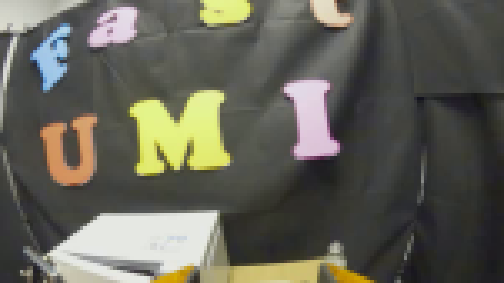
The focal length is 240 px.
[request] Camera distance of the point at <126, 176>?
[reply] The point at <126, 176> has a depth from the camera of 789 millimetres.
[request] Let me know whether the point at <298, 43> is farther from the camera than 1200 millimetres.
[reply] No
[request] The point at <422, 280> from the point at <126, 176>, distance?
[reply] Between the point at <422, 280> and the point at <126, 176>, the distance is 1314 millimetres.
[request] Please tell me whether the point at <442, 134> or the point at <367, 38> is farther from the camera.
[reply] Measured from the camera, the farther of the point at <442, 134> and the point at <367, 38> is the point at <367, 38>.
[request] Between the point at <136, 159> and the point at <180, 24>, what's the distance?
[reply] The distance of the point at <136, 159> from the point at <180, 24> is about 606 millimetres.
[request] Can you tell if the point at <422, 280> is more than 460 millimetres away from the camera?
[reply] Yes
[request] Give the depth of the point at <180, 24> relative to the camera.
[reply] Along the camera's viewing axis, the point at <180, 24> is 774 millimetres out.
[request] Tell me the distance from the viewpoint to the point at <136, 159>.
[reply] From the viewpoint of this photo, the point at <136, 159> is 790 millimetres away.
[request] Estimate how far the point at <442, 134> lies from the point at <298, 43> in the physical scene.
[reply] The point at <298, 43> and the point at <442, 134> are 627 millimetres apart.
